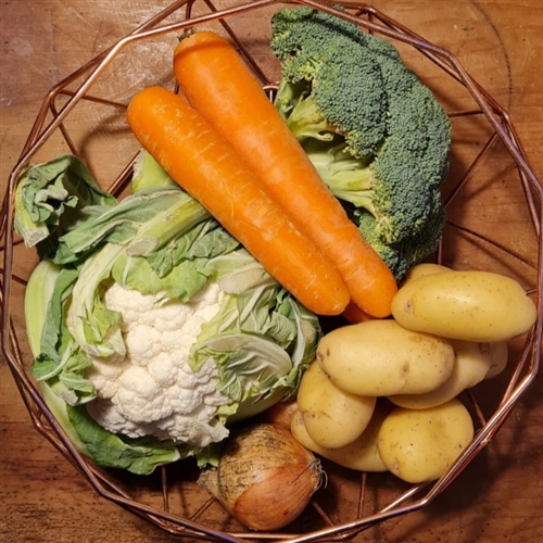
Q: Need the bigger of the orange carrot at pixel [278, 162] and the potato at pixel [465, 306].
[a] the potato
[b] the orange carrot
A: [b]
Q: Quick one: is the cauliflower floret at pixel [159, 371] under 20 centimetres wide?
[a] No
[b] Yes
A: [b]
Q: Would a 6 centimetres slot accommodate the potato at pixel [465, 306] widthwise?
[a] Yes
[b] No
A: [a]
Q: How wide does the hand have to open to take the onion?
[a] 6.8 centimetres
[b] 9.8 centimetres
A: [a]
